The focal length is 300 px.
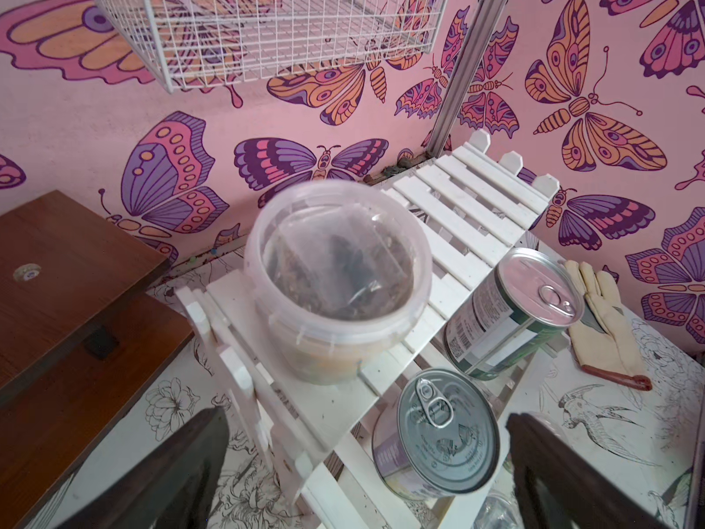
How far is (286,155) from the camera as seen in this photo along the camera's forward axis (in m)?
0.498

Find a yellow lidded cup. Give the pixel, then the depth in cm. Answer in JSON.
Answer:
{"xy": [338, 274], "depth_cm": 10.2}

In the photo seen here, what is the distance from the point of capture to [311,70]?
0.432 m

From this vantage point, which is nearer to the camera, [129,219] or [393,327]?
[393,327]

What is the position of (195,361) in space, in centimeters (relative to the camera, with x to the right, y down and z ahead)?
(-20.5, 12.0, 40.5)

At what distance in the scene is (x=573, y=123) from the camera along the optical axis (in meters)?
0.576

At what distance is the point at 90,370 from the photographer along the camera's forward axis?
367 mm

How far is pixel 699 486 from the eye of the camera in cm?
40.5

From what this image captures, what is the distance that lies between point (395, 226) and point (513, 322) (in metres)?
0.174

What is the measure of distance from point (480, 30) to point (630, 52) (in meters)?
0.277

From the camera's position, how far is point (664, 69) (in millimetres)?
455

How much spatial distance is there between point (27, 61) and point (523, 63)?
0.752 m

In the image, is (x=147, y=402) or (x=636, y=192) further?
(x=636, y=192)

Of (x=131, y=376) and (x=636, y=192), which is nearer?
(x=131, y=376)

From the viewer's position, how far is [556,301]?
0.238 m

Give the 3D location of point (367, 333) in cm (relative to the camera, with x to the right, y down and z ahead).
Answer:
(0.5, 1.9, 9.0)

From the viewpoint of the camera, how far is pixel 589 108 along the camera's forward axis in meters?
0.549

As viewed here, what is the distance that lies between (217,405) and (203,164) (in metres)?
0.294
